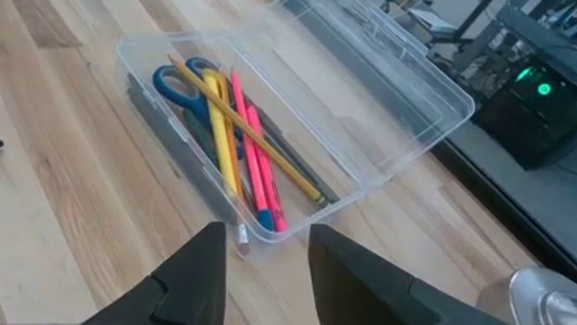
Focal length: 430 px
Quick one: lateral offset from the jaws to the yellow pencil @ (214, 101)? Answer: Left: 0.023 m.
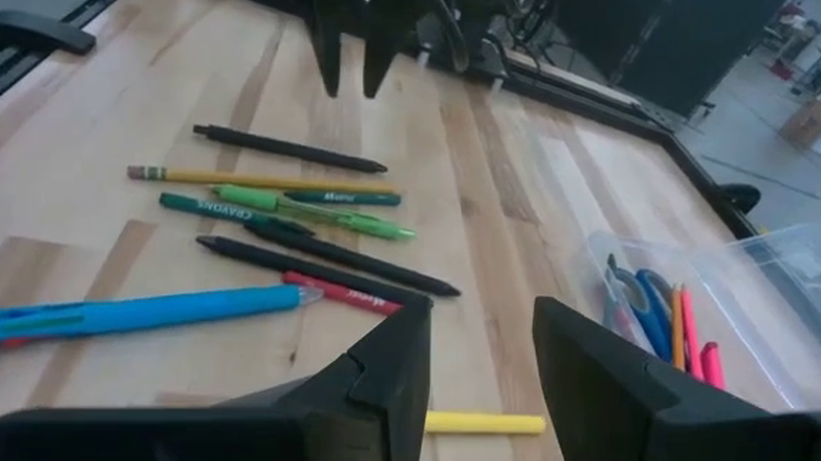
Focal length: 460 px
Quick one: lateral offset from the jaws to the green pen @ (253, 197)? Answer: Left: 0.133 m.
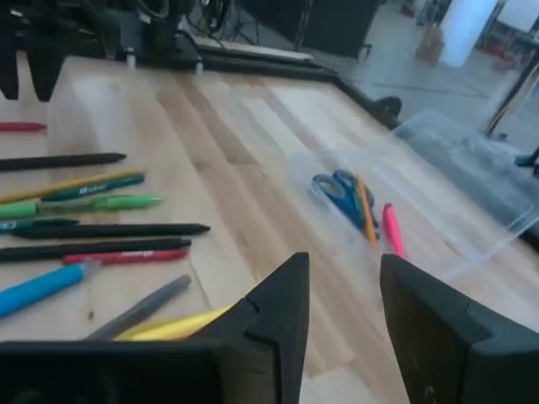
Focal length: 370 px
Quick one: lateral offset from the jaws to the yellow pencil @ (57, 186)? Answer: Left: 0.236 m.
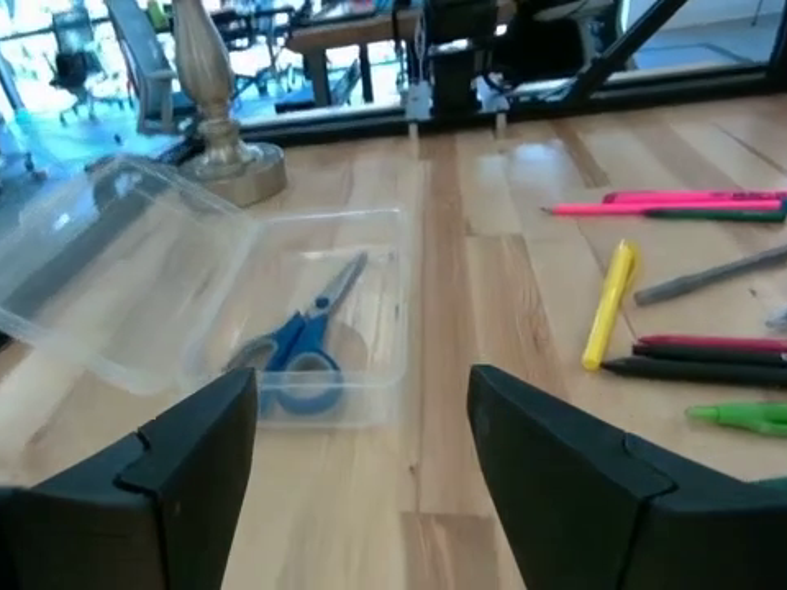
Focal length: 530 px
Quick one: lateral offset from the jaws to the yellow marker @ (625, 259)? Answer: Right: 0.196 m.
